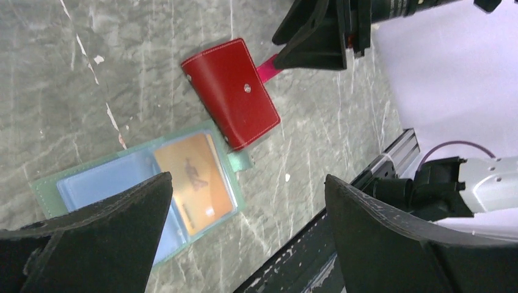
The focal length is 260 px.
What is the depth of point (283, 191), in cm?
34.3
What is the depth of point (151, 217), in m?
0.12
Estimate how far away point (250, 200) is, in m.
0.31
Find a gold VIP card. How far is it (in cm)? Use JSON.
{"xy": [187, 158], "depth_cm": 25.2}
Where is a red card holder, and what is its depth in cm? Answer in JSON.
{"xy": [220, 70], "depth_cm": 26.6}
